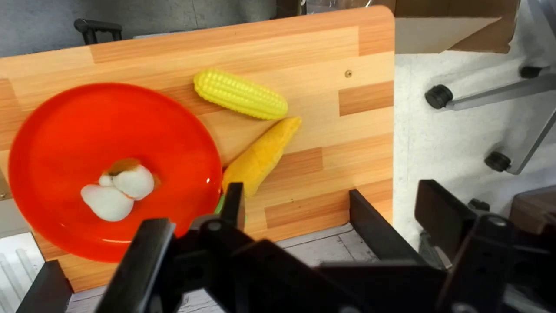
3D distance between the toy corn at (241, 95) and the toy carrot at (263, 157) ... 6.5 cm
the red plate at (109, 122) depth value ... 29.6 cm
range to the spot at pixel (353, 141) ... 35.6 cm
